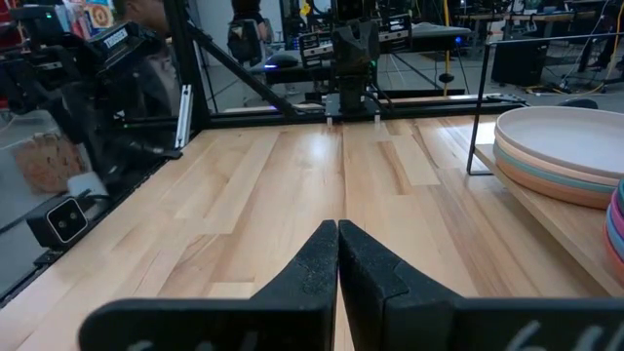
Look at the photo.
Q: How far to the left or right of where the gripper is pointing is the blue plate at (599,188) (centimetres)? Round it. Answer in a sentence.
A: The lateral move that lines the hand up with the blue plate at (599,188) is 24 cm to the right.
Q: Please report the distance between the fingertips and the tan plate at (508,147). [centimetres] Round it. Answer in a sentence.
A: The distance from the fingertips to the tan plate at (508,147) is 31 cm.
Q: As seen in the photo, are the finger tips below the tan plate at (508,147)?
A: Yes.
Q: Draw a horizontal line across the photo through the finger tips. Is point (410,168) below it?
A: No.
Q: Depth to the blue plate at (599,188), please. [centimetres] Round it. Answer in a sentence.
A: From the viewpoint of this photo, the blue plate at (599,188) is 27 cm away.
